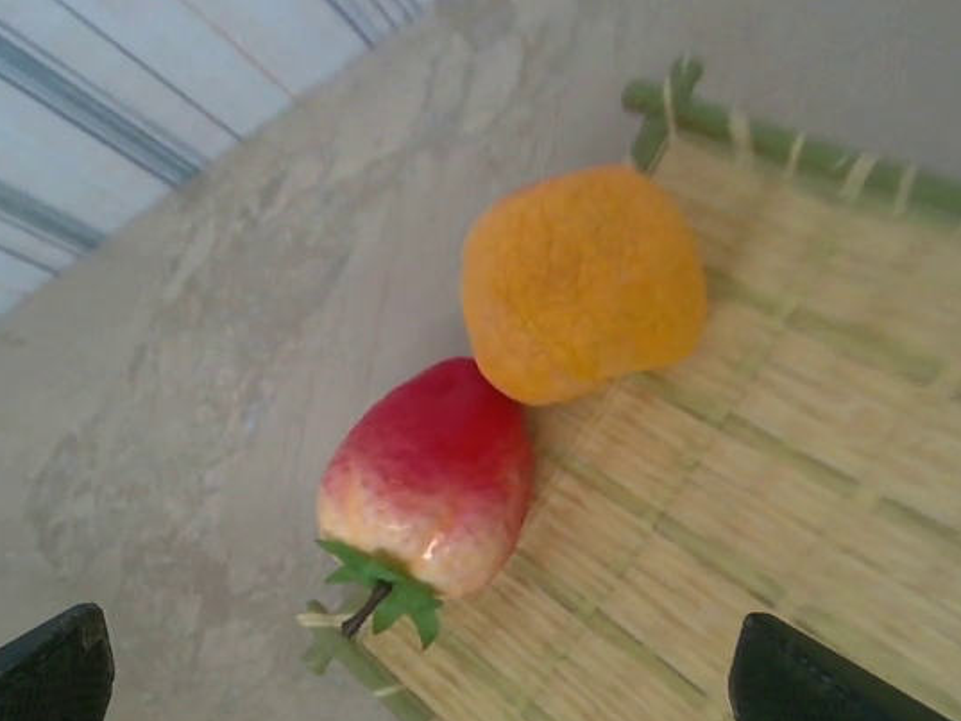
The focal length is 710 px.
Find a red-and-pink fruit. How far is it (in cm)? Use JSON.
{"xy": [430, 467], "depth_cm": 18.7}
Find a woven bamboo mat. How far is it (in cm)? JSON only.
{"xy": [779, 521], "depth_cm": 18.7}
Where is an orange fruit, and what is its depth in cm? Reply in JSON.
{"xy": [582, 279], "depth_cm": 16.7}
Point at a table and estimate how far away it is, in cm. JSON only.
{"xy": [170, 398], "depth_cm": 35.0}
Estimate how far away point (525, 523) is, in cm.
22.4
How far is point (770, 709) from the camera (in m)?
0.084
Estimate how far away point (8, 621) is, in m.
0.383
